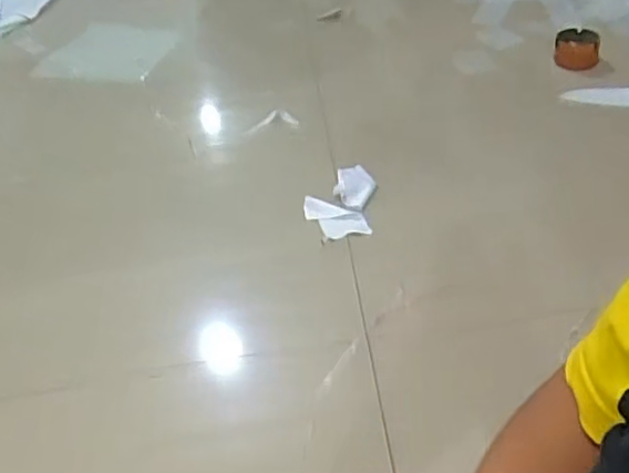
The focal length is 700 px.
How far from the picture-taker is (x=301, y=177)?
1.136 meters

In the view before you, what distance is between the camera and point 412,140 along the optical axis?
4.058 feet

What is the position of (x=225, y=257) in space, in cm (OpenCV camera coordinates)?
(-11.9, 2.7, 94.8)

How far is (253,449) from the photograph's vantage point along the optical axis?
0.741 meters

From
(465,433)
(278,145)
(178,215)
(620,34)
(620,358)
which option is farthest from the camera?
(620,34)

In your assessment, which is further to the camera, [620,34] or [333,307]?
[620,34]

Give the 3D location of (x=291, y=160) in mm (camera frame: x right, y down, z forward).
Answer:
(-37, -127, 1154)

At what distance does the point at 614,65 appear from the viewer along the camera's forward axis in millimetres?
1256

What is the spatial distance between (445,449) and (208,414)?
0.836ft

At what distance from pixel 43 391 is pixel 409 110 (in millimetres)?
793

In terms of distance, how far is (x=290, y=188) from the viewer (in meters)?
1.115

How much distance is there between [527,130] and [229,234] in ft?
1.860

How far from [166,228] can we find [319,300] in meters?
0.250

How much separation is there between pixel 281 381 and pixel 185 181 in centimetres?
45.3

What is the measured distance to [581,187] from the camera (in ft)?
3.752

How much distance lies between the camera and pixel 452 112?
127.3 cm

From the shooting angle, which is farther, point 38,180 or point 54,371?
point 38,180

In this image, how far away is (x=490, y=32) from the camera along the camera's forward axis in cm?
142.2

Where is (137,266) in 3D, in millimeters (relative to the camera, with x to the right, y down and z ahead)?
(-235, 39, 952)

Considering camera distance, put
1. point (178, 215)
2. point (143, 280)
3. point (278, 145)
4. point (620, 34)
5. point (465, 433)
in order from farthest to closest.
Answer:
point (620, 34)
point (278, 145)
point (178, 215)
point (143, 280)
point (465, 433)

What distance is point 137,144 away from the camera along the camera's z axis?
1126mm

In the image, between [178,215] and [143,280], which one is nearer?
[143,280]

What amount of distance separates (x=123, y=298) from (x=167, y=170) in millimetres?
286
